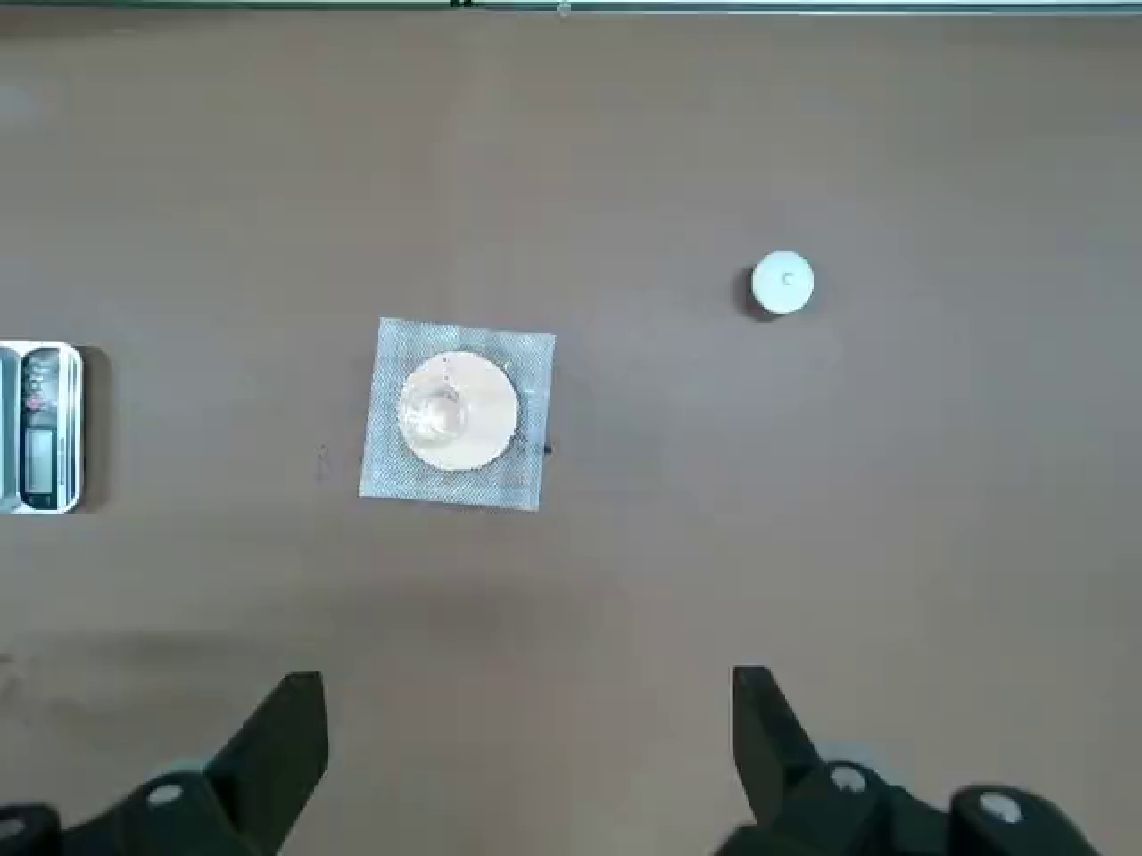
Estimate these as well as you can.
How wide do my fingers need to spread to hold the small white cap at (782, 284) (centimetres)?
About 5.5 centimetres.
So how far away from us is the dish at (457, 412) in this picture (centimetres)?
About 47.9 centimetres.
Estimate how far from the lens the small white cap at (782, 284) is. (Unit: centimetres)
About 58.5 centimetres.
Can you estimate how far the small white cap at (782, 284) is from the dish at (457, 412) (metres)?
About 0.300 metres.
